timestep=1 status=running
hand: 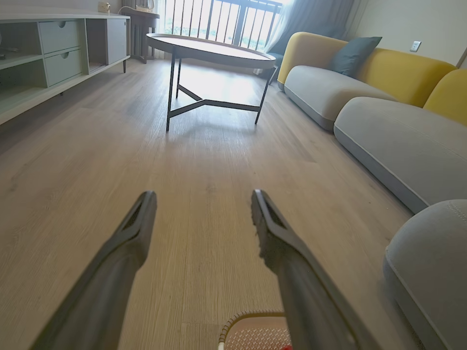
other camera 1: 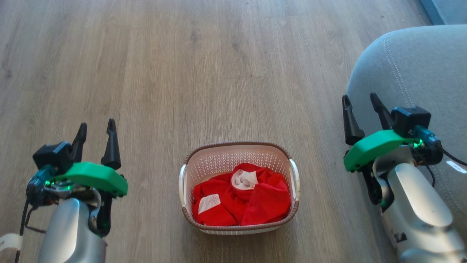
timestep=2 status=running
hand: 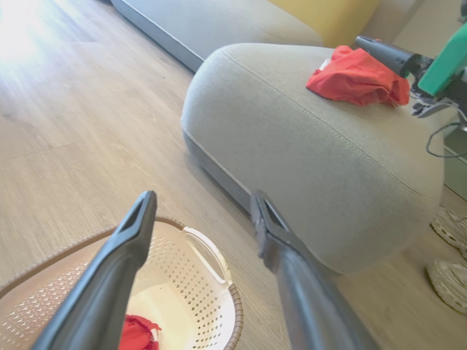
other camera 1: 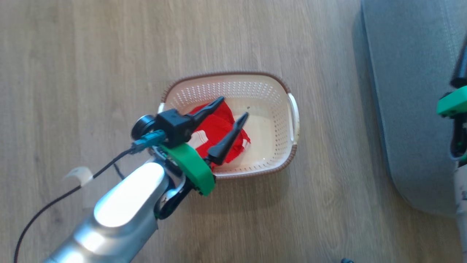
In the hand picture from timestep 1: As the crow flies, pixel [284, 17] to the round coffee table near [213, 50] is 243.7 centimeters.
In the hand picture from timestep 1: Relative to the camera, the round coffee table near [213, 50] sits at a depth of 123.5 centimeters.
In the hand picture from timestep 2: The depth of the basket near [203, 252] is 38.3 centimeters.
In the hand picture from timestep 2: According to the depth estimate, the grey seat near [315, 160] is 45.5 centimeters from the camera.
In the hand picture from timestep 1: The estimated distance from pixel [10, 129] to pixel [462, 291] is 172.9 centimeters.
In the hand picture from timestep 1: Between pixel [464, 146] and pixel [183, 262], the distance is 117.0 centimeters.
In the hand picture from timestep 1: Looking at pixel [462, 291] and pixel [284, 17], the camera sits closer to pixel [462, 291].
